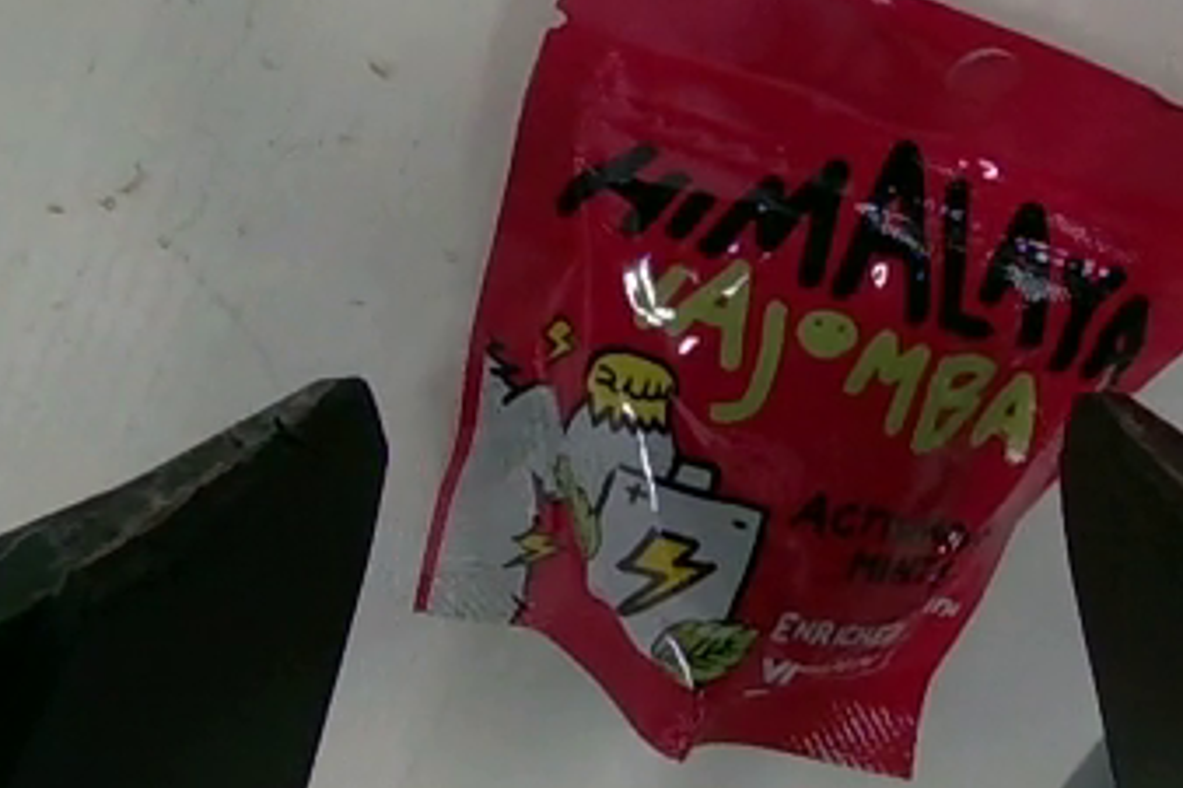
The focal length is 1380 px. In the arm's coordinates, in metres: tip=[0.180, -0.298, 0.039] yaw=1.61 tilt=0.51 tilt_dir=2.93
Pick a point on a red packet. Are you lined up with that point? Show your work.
Red packet: pixel (834, 232)
Where the gripper would land: (711, 399)
Offset right in the picture ≈ 0.014 m
Offset up in the picture ≈ 0.018 m
Picture right, in the arm's axes = (cos(yaw), sin(yaw)) = (cos(1.61), sin(1.61)) = (-0.039, 0.999)
Picture up, in the arm's axes = (-sin(yaw), cos(yaw)) = (-0.999, -0.039)
Move = offset right * picture right + offset up * picture up = 0.014 * (-0.039, 0.999) + 0.018 * (-0.999, -0.039) = (-0.019, 0.013) m
Target = tip + move = (0.180, -0.298) + (-0.019, 0.013) = (0.161, -0.285) m
Length of the move = sqrt((-0.019)^2 + 0.013^2) = 0.023 m
Lined up (within 0.02 m)? 0.023 >= 0.02, so no
